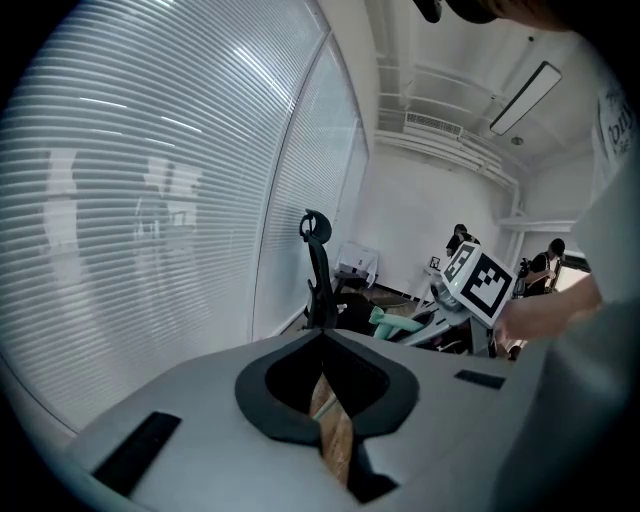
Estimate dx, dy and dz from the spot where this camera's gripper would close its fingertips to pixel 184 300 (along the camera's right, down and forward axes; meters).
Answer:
(-0.510, 0.111, 0.321)

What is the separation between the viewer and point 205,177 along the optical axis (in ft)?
1.27

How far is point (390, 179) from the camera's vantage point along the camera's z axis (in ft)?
7.91

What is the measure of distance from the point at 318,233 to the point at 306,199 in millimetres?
361

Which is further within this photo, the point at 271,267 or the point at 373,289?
the point at 373,289

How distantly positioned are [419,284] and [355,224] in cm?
164.3

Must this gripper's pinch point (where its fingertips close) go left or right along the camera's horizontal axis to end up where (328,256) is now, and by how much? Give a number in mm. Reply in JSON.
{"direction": "right", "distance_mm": 84}

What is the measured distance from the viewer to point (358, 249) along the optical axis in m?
2.37

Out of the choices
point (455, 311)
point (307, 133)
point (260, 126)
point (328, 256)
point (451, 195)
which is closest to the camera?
point (455, 311)

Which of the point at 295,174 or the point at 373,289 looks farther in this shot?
the point at 373,289

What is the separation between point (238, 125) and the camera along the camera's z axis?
398mm

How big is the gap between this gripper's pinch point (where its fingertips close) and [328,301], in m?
0.72

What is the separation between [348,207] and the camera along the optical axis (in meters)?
2.07

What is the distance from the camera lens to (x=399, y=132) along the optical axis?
1966mm

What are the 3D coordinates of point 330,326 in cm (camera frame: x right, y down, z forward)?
(5.3, 41.2, 82.8)

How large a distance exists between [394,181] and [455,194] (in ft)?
3.93

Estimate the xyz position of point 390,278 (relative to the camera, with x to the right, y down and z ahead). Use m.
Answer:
(1.287, 0.425, 2.650)

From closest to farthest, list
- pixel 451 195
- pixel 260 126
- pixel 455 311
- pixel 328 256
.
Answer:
pixel 455 311, pixel 260 126, pixel 328 256, pixel 451 195

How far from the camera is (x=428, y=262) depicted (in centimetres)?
240.9

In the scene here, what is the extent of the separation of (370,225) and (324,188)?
1.66 meters

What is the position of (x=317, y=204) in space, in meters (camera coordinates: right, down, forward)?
(-0.030, -0.412, 1.174)

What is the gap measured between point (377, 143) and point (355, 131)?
1.36m

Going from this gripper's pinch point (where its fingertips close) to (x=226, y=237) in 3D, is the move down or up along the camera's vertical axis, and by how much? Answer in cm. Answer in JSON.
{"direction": "up", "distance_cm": 12.7}

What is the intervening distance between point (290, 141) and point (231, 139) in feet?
1.12

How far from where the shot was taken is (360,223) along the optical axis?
265.9 cm

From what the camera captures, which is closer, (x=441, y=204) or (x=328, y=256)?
(x=328, y=256)

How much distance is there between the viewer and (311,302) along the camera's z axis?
96.0 cm
